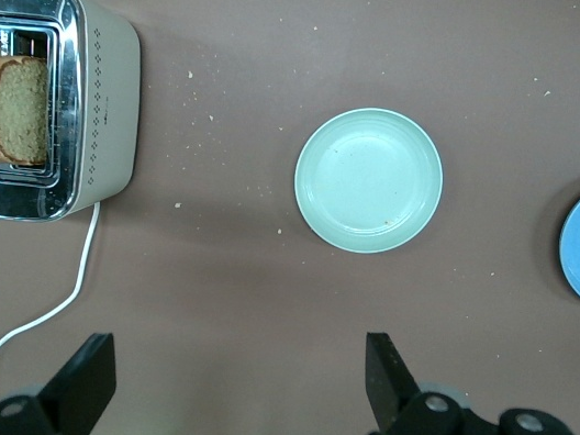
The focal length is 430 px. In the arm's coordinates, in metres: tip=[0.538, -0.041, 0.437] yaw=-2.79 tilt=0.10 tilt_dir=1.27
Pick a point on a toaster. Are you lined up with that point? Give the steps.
Toaster: at (36, 17)
Spot straight below the gripper: (281, 170)
Offset right in the picture: about -0.227 m
Offset up in the picture: about 0.179 m
Picture right, in the arm's axes = (cos(yaw), sin(yaw)) = (cos(-2.79), sin(-2.79)) = (-0.939, -0.344)
Picture up, in the arm's axes = (-sin(yaw), cos(yaw)) = (0.344, -0.939)
Move = offset right * picture right + offset up * picture up = -0.227 * (-0.939, -0.344) + 0.179 * (0.344, -0.939) = (0.275, -0.090) m
Goal = tip + move = (0.538, -0.041) + (0.275, -0.090) = (0.813, -0.131) m
Length of the move = sqrt(0.275^2 + (-0.090)^2) = 0.289 m
Lined up (within 0.02 m)? 0.289 >= 0.02, so no
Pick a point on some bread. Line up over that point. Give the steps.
Bread: at (12, 82)
Spot straight below the gripper: (281, 170)
Offset right in the picture: about -0.243 m
Offset up in the picture: about 0.117 m
Picture right, in the arm's axes = (cos(yaw), sin(yaw)) = (cos(-2.79), sin(-2.79)) = (-0.939, -0.344)
Picture up, in the arm's axes = (-sin(yaw), cos(yaw)) = (0.344, -0.939)
Move = offset right * picture right + offset up * picture up = -0.243 * (-0.939, -0.344) + 0.117 * (0.344, -0.939) = (0.268, -0.026) m
Goal = tip + move = (0.538, -0.041) + (0.268, -0.026) = (0.806, -0.067) m
Length of the move = sqrt(0.268^2 + (-0.026)^2) = 0.269 m
Lined up before the move (within 0.02 m)? 0.269 >= 0.02, so no
